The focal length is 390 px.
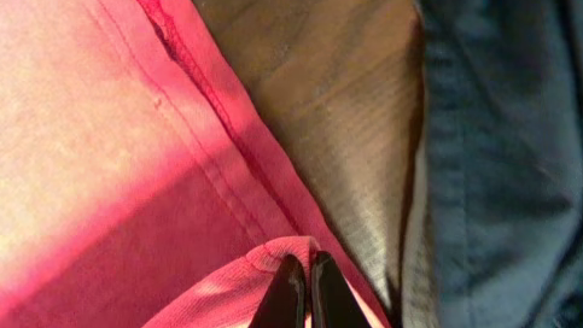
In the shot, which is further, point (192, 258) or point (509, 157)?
point (192, 258)

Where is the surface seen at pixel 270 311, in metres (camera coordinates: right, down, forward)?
(-0.003, 0.025, 0.068)

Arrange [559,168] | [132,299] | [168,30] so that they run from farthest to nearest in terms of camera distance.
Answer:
1. [132,299]
2. [168,30]
3. [559,168]

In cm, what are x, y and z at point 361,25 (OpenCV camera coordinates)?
(2.9, -5.6, 15.5)

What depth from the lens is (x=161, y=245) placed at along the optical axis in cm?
17.4

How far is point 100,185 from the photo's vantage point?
16.9cm

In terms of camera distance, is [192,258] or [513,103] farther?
[192,258]

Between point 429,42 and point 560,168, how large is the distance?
0.209 feet

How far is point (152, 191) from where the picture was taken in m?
0.169

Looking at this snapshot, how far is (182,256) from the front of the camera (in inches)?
6.84

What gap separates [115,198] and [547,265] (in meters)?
0.164

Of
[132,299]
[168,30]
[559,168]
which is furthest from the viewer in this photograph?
[132,299]

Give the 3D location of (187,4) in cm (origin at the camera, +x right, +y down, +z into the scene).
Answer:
(-4.2, -6.4, 15.5)

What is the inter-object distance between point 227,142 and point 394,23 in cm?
8.4

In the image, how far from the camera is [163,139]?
165 millimetres

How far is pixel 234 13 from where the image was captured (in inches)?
6.15

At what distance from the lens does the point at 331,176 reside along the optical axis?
168mm

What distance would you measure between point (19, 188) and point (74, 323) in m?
0.065

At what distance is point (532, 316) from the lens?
0.439ft

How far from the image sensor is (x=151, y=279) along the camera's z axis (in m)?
0.176

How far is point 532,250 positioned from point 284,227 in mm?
92

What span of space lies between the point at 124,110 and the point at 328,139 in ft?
0.281

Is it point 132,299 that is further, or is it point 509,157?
point 132,299
